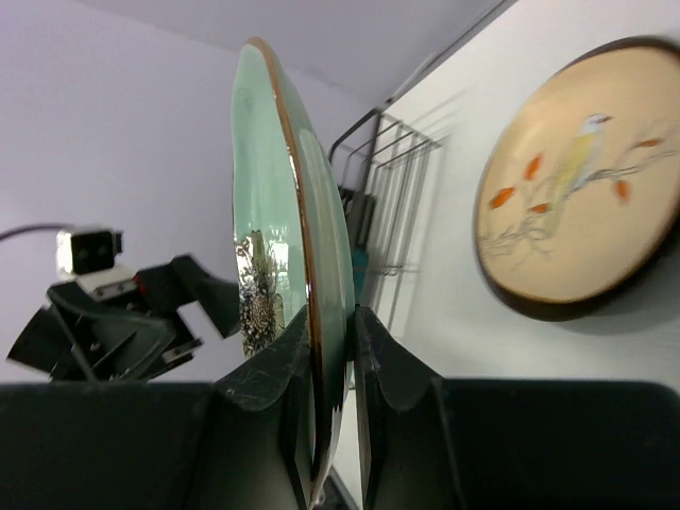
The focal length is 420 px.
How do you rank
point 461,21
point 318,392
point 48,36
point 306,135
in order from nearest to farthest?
point 318,392 → point 306,135 → point 461,21 → point 48,36

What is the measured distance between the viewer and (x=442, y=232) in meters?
0.555

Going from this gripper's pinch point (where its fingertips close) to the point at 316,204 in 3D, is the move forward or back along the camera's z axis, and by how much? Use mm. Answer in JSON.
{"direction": "back", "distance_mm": 27}

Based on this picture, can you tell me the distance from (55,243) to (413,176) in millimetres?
640

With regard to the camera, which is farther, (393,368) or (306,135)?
(306,135)

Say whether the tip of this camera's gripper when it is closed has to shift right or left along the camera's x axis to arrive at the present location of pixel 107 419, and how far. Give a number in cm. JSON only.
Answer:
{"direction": "left", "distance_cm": 1.8}

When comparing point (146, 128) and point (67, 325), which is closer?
point (67, 325)

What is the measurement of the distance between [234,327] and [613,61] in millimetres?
372

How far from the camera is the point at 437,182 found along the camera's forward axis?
1.977ft

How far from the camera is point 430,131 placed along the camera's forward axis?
0.666 m

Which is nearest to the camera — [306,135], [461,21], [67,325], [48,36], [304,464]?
[304,464]

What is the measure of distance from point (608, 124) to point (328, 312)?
309 mm

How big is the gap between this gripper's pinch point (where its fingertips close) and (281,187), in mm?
102

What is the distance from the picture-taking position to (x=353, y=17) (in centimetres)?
68.8

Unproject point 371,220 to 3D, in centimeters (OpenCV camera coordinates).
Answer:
(6.7, -6.3, 80.6)

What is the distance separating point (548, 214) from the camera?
1.156 feet

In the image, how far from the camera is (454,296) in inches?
19.30

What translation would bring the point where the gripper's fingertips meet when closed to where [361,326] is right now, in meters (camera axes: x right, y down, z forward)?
(0.007, -0.001, -0.033)

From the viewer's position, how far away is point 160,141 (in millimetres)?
813

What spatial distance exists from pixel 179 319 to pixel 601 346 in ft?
1.194

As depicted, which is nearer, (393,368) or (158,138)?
(393,368)

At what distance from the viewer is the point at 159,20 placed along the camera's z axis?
2.595ft

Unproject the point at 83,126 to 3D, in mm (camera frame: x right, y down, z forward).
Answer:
(-471, -235, 771)

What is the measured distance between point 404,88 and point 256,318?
74.1 cm

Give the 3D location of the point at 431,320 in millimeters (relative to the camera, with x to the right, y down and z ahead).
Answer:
(120, 84, 525)

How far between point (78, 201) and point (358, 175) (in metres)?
0.532

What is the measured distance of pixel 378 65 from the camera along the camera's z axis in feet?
2.687
